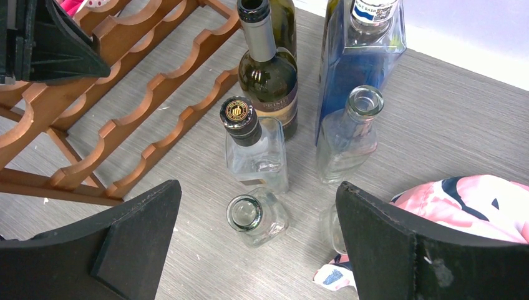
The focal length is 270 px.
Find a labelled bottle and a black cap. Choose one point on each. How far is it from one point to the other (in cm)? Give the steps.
Labelled bottle: pixel (256, 150), depth ≈ 27.3 cm
Black cap: pixel (239, 120), depth ≈ 21.3 cm
Difference in the image plane ≈ 2.6 cm
Depth difference = 27.3 − 21.3 = 6.0 cm
Distance = √(difference in the image plane² + depth difference²) = √(2.6² + 6.0²) = 6.5 cm
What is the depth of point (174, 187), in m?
0.14
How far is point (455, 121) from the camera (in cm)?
46.2
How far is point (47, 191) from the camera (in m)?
0.36
